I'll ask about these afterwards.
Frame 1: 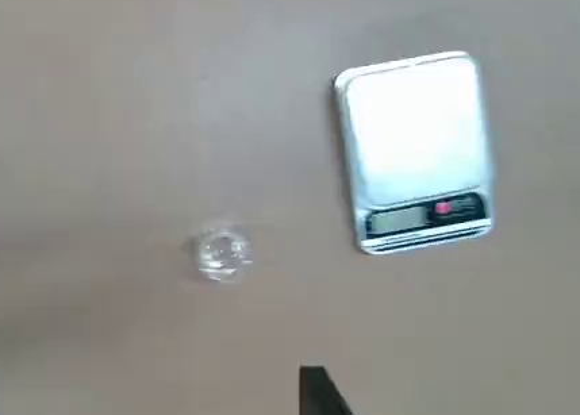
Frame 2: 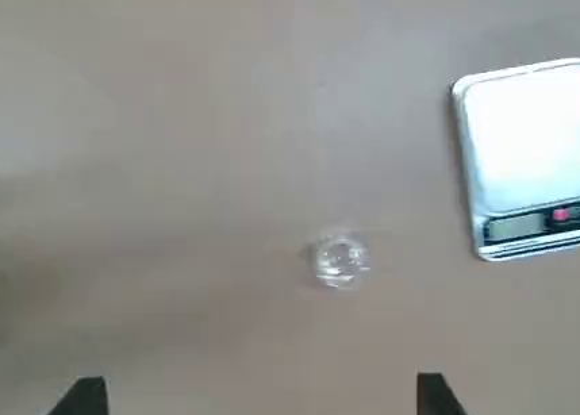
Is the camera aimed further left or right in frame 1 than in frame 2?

right

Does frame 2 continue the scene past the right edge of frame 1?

no

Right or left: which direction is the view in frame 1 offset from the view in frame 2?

right

